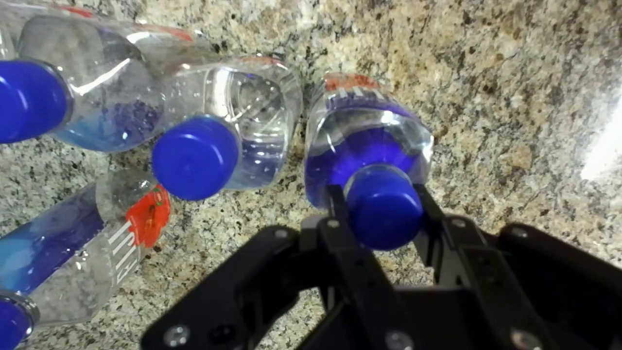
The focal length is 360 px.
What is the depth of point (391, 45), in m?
0.285
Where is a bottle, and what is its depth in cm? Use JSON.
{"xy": [72, 253], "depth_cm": 21.6}
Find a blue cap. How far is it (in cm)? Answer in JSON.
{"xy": [195, 149], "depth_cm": 13.0}
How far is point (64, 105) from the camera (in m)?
0.148
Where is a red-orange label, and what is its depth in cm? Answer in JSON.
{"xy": [147, 215], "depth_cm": 28.7}
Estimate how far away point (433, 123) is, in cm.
30.6
